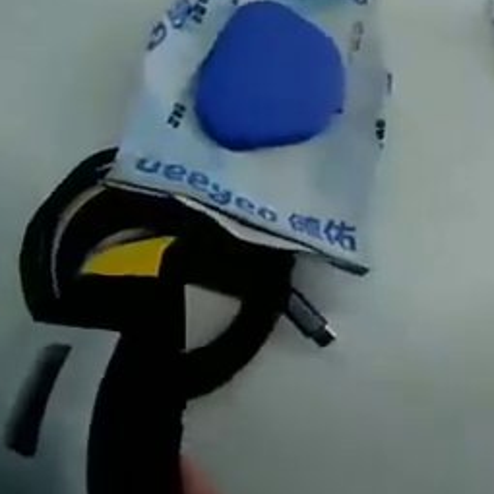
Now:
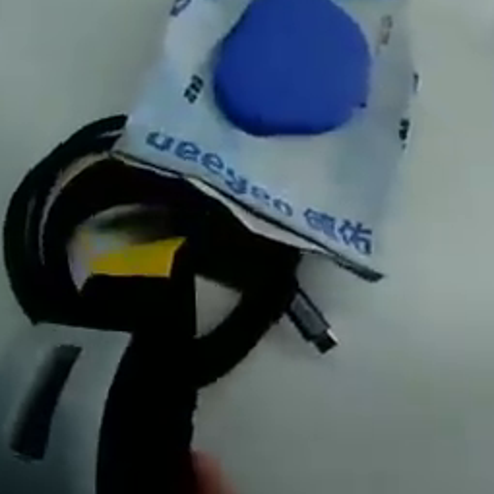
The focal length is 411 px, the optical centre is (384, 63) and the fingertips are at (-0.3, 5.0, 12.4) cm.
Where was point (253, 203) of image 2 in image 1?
[238, 212]
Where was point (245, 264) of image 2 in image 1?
[239, 272]
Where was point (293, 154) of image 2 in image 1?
[274, 164]
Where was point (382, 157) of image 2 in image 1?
[361, 158]
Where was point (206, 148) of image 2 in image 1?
[192, 168]
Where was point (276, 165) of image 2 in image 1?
[258, 177]
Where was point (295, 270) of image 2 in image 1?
[290, 274]
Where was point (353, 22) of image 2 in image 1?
[324, 33]
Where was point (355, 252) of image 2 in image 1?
[340, 249]
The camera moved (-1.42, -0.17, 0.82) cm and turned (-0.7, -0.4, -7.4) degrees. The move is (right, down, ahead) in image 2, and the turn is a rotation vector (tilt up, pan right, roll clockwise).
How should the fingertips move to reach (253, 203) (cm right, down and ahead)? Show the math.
Match in image 1: (238, 212)
Lens distortion: too large to triangulate
Depth ≈ 12.2 cm
Right of the camera ≈ -4.2 cm
Down from the camera ≈ 4.5 cm
Offset = (right, down, depth) − fingertips = (-4.2, 4.5, 12.2) − (-0.3, 5.0, 12.4) = (-3.9, -0.5, -0.2) cm
Between the fingers? maybe
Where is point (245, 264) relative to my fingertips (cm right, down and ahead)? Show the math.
Match in image 1: (239, 272)
Lens distortion: too large to triangulate
Depth ≈ 13.9 cm
Right of the camera ≈ -5.4 cm
Down from the camera ≈ 7.8 cm
Offset = (right, down, depth) − fingertips = (-5.4, 7.8, 13.9) − (-0.3, 5.0, 12.4) = (-5.1, 2.8, 1.5) cm
Between the fingers? no
